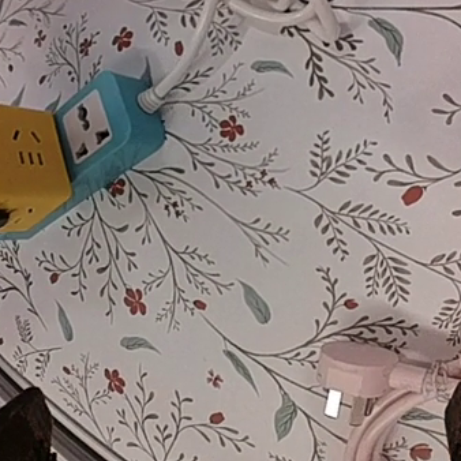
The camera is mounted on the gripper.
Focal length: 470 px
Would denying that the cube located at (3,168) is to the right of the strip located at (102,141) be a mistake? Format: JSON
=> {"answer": "no"}
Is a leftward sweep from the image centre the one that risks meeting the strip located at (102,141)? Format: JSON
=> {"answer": "yes"}
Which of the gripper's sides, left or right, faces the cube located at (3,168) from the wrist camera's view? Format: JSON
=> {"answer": "left"}
